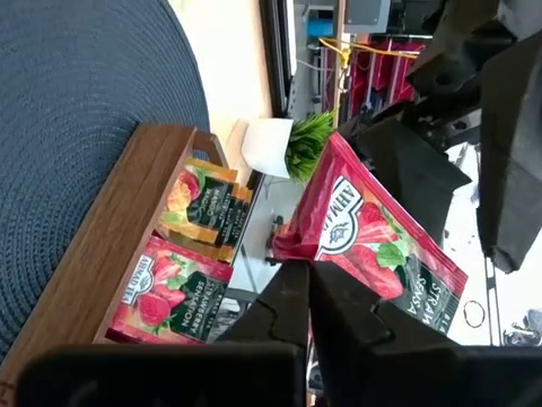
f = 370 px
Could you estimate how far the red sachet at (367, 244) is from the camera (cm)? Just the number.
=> 12.1
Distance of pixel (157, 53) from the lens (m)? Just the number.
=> 0.298
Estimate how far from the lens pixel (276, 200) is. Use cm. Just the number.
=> 409.4
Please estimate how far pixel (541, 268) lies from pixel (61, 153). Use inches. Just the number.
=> 171.8
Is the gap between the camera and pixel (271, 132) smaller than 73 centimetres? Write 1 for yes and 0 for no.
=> 1
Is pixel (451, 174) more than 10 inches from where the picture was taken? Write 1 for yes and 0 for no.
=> 0
